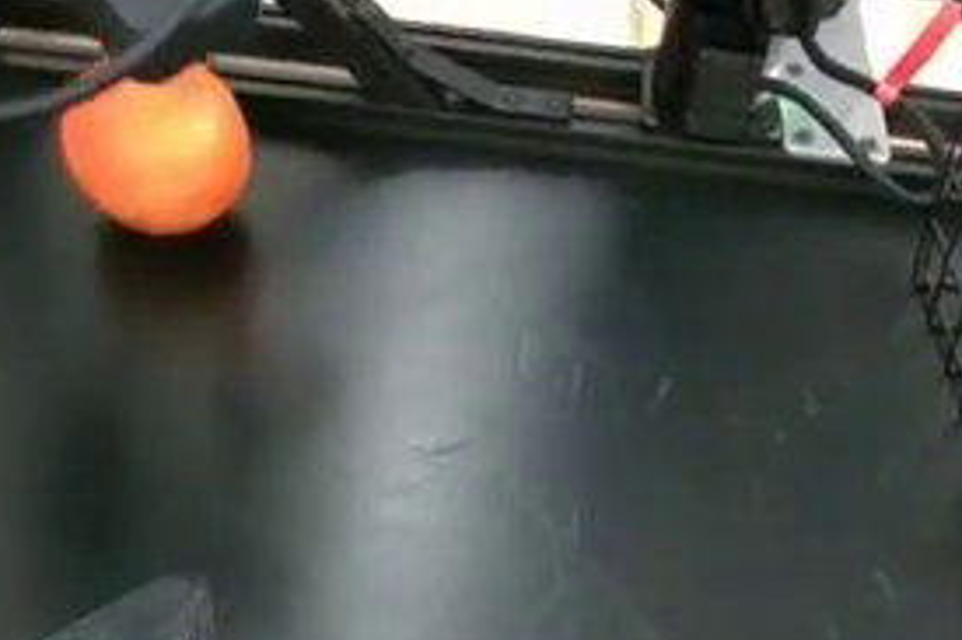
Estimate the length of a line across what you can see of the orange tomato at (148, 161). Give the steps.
Actual size ≈ 7.2 cm
Edges: (84, 194), (241, 116)
Apparent size = √((241 - 84)² + (194 - 116)²) = 175 px
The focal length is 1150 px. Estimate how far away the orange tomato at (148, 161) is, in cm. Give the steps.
Distance = focal length × actual size / apparent size = 1150 × 7.2 / 175 = 47.3 cm
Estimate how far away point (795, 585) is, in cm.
40.5
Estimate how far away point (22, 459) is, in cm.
41.6
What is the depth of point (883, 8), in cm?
62.8
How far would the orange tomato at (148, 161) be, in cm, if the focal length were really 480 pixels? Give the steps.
Distance = focal length × actual size / apparent size = 480 × 7.2 / 175 = 19.7 cm
